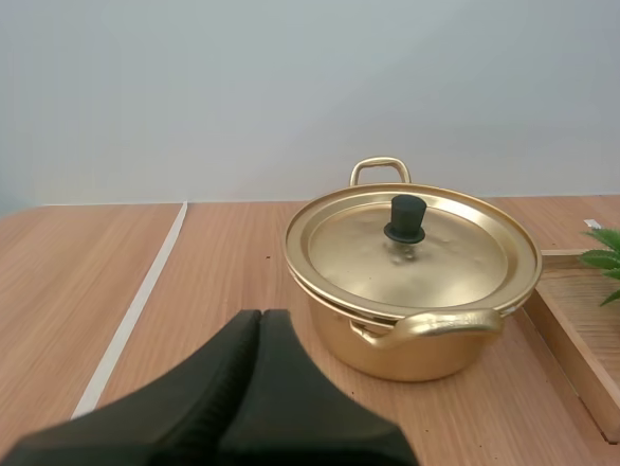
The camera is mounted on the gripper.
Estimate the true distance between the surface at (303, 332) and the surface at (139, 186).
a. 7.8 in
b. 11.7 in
b
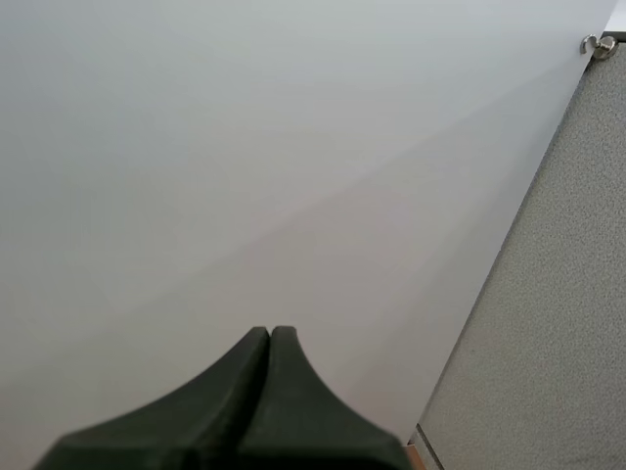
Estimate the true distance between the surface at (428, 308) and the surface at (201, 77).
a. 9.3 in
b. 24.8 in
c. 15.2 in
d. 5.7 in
c
